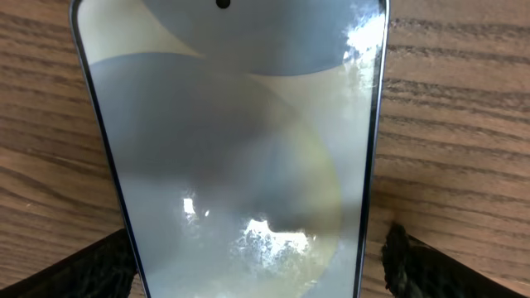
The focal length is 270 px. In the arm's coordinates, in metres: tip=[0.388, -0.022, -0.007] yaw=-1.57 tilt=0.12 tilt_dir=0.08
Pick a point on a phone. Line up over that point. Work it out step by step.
Phone: pixel (234, 83)
Where the gripper would land: (263, 244)
Gap right in the picture ≈ -0.009 m
Gap up in the picture ≈ 0.056 m
Picture right, in the arm's axes = (cos(yaw), sin(yaw)) = (cos(-1.57), sin(-1.57)) = (0.001, -1.000)
Picture up, in the arm's axes = (-sin(yaw), cos(yaw)) = (1.000, 0.001)
Move = gap right * picture right + gap up * picture up = -0.009 * (0.001, -1.000) + 0.056 * (1.000, 0.001) = (0.056, 0.009) m
Goal = tip + move = (0.388, -0.022) + (0.056, 0.009) = (0.444, -0.013) m
Length of the move = sqrt(0.056^2 + 0.009^2) = 0.057 m
Lined up already (within 0.02 m)? 0.057 >= 0.02, so no
